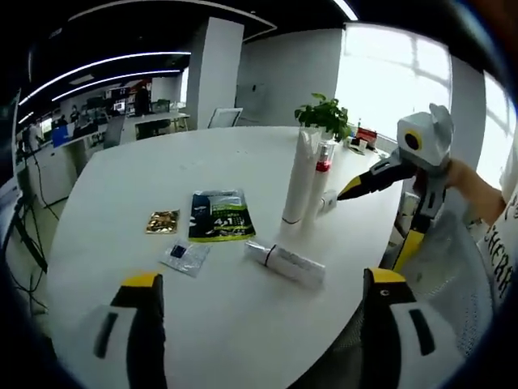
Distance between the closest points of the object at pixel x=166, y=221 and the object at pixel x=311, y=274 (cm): 13.0
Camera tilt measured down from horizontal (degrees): 31
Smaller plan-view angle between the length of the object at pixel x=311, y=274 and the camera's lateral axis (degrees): 29
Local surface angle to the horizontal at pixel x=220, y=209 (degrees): 2
